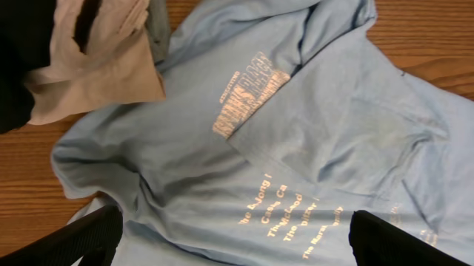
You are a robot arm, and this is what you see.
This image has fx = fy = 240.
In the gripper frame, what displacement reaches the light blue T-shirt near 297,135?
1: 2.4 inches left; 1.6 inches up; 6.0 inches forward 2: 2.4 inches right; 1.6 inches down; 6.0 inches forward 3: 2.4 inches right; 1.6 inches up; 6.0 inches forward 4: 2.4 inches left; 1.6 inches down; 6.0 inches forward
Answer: 2: 2.4 inches right; 1.6 inches down; 6.0 inches forward
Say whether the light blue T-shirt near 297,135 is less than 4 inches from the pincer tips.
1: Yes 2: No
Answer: 2: No
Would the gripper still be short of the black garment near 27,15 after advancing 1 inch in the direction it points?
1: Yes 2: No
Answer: 1: Yes
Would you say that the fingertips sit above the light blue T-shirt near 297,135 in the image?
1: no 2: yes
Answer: 1: no
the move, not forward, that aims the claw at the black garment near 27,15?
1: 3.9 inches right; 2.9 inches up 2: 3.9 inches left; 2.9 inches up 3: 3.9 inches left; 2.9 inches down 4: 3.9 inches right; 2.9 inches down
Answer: 2: 3.9 inches left; 2.9 inches up
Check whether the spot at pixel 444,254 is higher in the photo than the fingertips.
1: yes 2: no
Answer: 2: no
